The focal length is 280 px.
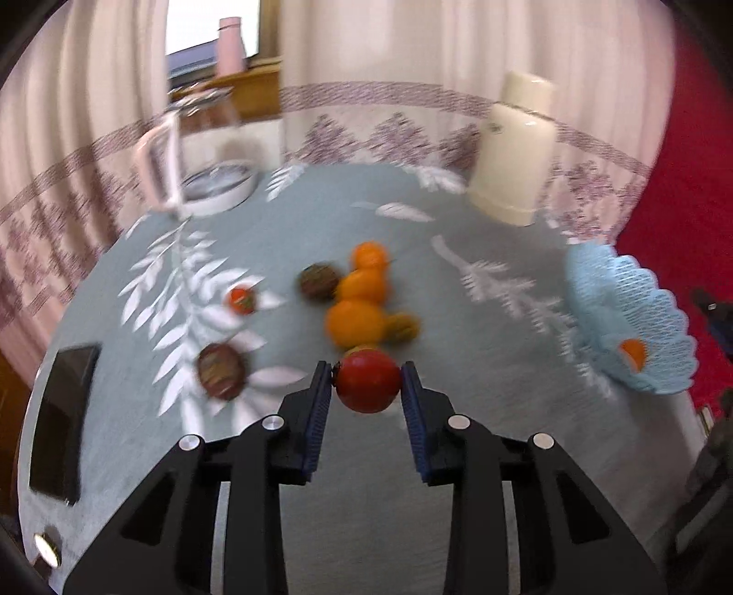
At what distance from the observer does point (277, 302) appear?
24.7 centimetres

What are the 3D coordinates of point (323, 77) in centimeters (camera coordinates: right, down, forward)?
(-7.8, -43.1, 41.5)

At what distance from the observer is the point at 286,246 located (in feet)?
1.01

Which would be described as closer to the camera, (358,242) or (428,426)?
(428,426)

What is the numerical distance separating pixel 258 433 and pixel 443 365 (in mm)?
165

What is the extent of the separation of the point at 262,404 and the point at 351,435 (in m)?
0.07

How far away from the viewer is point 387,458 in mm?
155

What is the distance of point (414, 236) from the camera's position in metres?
0.33

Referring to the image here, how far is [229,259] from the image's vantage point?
28.9 centimetres

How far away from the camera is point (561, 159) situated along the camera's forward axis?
582mm

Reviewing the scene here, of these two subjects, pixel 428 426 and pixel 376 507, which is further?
pixel 376 507

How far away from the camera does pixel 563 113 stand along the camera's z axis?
0.41m

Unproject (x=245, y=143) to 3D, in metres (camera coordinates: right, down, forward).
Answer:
(-0.263, -0.348, 0.520)

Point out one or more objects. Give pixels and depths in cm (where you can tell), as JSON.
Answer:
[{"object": "black phone", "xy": [62, 417]}, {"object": "light blue lattice basket", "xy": [596, 293]}, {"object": "small red tomato", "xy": [242, 300], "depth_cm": 22.3}, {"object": "small green fruit", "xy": [403, 327], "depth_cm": 20.9}, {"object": "glass kettle", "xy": [202, 151]}, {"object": "cream thermos", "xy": [516, 151], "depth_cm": 32.2}]

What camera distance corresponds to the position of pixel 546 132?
0.956 feet

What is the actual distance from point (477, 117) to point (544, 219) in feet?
0.97

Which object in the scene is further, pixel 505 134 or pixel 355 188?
pixel 355 188

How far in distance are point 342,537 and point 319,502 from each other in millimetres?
26
